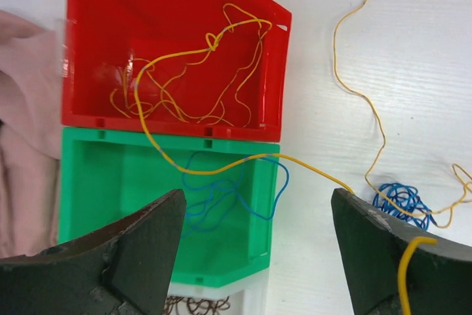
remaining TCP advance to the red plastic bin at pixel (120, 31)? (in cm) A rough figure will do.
19 cm
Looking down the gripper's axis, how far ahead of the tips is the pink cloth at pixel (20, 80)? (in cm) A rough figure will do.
12 cm
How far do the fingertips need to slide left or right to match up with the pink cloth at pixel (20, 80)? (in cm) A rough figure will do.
left by 20 cm
